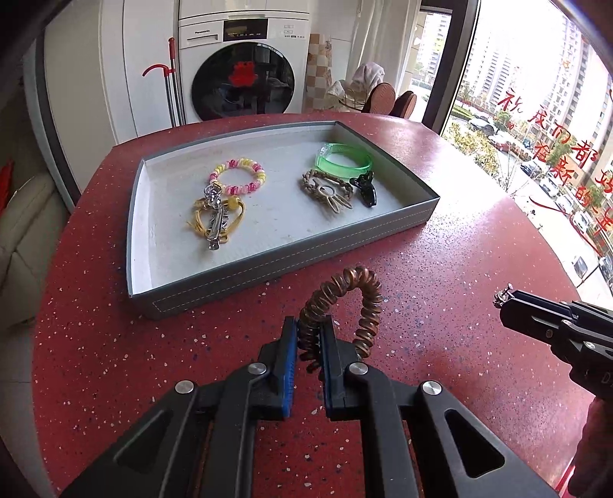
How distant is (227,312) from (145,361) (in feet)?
0.243

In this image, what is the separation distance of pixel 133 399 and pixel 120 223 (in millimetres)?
191

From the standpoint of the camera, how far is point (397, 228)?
0.703ft

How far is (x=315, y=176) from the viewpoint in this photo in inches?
10.27

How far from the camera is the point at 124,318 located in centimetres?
14.2

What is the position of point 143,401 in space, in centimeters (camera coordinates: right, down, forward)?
(-11.1, 9.4, 10.9)

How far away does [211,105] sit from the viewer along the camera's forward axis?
86.5 centimetres

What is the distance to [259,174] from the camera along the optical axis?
244mm

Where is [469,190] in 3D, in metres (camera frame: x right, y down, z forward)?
(0.268, -0.120, 0.317)

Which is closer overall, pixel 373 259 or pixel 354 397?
pixel 354 397

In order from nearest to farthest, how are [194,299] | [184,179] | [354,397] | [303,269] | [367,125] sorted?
[354,397], [194,299], [303,269], [184,179], [367,125]

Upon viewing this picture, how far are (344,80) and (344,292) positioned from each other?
1.111 metres

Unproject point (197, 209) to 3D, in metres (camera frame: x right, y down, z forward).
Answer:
(-0.112, -0.052, 0.214)

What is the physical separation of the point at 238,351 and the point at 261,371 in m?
0.075

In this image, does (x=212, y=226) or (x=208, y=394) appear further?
(x=212, y=226)

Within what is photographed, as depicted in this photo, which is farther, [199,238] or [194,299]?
[199,238]

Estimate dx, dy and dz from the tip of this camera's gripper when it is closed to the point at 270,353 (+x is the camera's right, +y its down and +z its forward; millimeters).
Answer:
(-15, 2, -40)

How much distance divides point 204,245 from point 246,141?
17.4cm

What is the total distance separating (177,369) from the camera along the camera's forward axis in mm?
128

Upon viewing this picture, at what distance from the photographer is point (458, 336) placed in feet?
0.530

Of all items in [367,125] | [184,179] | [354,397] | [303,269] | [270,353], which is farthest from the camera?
[367,125]

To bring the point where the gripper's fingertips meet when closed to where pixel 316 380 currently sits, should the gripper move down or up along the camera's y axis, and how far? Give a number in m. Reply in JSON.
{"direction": "down", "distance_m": 0.040}

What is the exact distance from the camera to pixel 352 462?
0.104 metres

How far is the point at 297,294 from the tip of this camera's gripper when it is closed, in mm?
46

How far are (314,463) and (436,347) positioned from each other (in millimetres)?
122

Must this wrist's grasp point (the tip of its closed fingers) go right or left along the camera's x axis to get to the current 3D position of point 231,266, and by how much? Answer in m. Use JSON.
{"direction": "left", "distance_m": 0.048}

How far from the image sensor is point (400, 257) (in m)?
0.207
